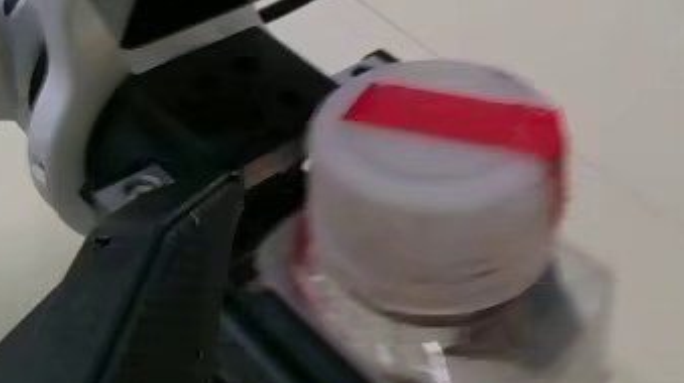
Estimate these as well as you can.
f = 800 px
What's the distance between the bottle located at x=426, y=261 and the cap located at x=434, y=180 (centimetres)?
Answer:
1.1
check: width of the cap located at x=434, y=180 < 2.6 centimeters? Reply YES or NO.
Answer:
NO
